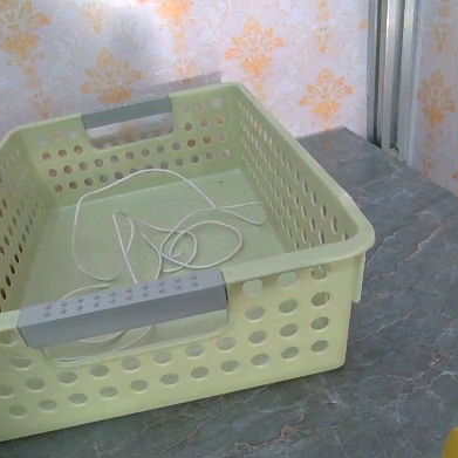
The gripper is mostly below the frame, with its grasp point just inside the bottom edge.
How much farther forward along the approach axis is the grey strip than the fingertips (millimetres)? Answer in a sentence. For the fingertips to be even with the grey strip, the arm must advance 81 mm.
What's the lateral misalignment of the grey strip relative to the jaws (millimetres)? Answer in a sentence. The horizontal offset in the image from the tool tip to the grey strip is 32 mm to the left.
